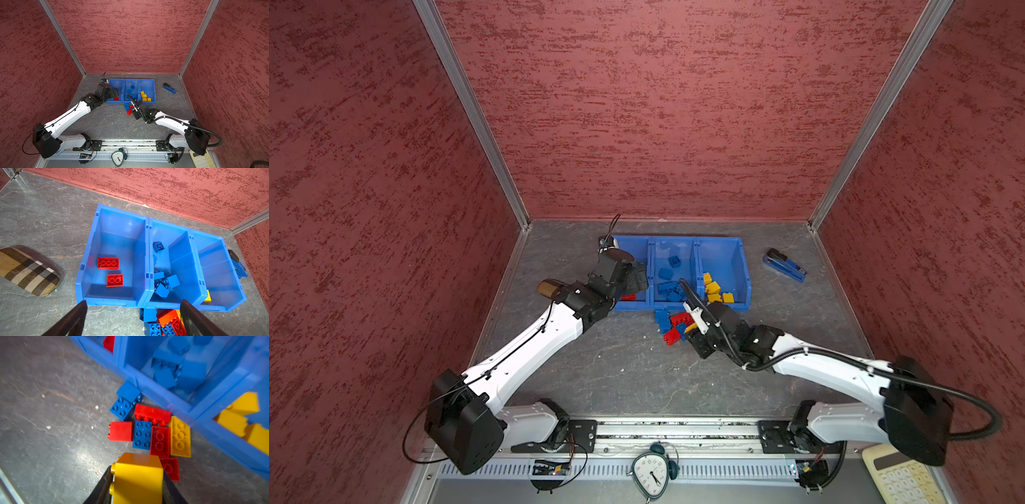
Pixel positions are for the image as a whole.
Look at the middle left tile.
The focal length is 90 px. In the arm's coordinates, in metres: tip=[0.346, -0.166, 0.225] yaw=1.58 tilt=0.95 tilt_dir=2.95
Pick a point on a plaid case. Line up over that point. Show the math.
Plaid case: at (27, 269)
Spot straight below the gripper: (115, 302)
Gap right in the image ≈ -0.213 m
Gap up in the image ≈ 0.065 m
Image right, in the arm's axes = (cos(yaw), sin(yaw)) = (cos(1.58), sin(1.58)) = (-0.009, 1.000)
Image up, in the arm's axes = (-sin(yaw), cos(yaw)) = (-1.000, -0.009)
Move = gap right * image right + gap up * image up = -0.213 * (-0.009, 1.000) + 0.065 * (-1.000, -0.009) = (-0.063, -0.214) m
Goal = tip + move = (0.346, -0.166) + (-0.063, -0.214) = (0.283, -0.380) m
Length of the move = sqrt((-0.063)^2 + (-0.214)^2) = 0.223 m
Lined up already (within 0.02 m)? 0.223 >= 0.02, so no
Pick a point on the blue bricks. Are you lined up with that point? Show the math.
Blue bricks: at (167, 283)
Spot straight below the gripper: (115, 302)
Gap right in the image ≈ 0.165 m
Gap up in the image ≈ 0.051 m
Image right, in the arm's axes = (cos(yaw), sin(yaw)) = (cos(1.58), sin(1.58)) = (-0.009, 1.000)
Image up, in the arm's axes = (-sin(yaw), cos(yaw)) = (-1.000, -0.009)
Move = gap right * image right + gap up * image up = 0.165 * (-0.009, 1.000) + 0.051 * (-1.000, -0.009) = (-0.052, 0.165) m
Goal = tip + move = (0.346, -0.166) + (-0.052, 0.165) = (0.294, -0.001) m
Length of the move = sqrt((-0.052)^2 + 0.165^2) = 0.173 m
Lined up (within 0.02 m)? 0.173 >= 0.02, so no
